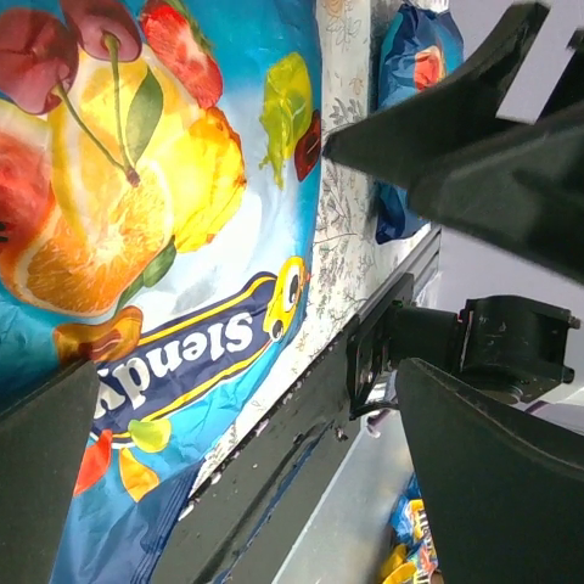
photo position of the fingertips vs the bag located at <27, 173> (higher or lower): lower
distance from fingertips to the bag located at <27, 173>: 77 mm
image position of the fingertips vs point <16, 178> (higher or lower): lower
